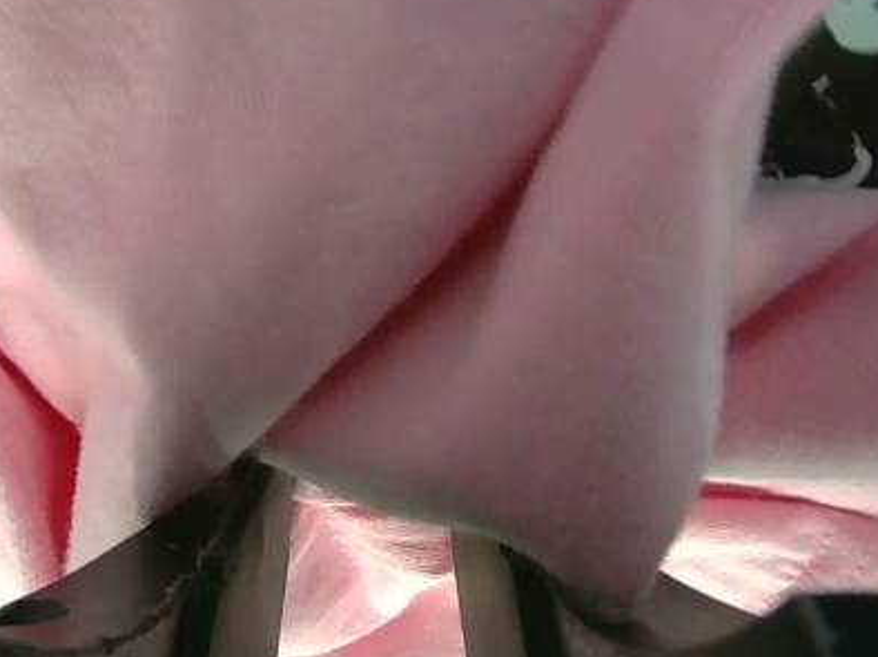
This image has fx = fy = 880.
Which way is the pink cloth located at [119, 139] from the gripper, left or right?
Answer:
Left
